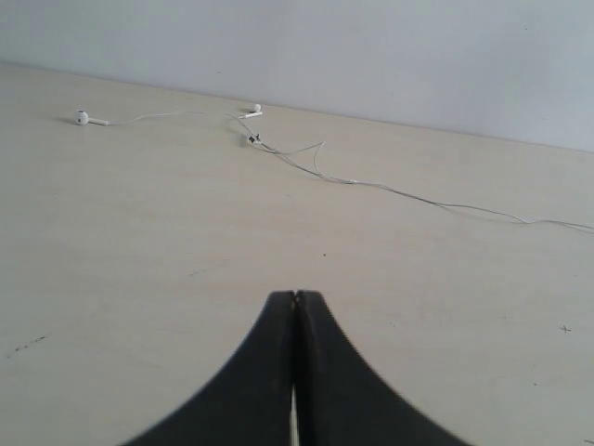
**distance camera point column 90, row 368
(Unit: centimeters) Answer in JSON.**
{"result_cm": 28.6}

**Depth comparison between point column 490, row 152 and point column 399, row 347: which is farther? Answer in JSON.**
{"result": "point column 490, row 152"}

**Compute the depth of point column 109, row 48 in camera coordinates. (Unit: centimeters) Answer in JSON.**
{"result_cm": 61.7}

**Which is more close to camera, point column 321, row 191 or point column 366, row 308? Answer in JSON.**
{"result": "point column 366, row 308"}

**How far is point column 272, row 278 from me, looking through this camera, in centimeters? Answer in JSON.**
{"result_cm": 37.8}

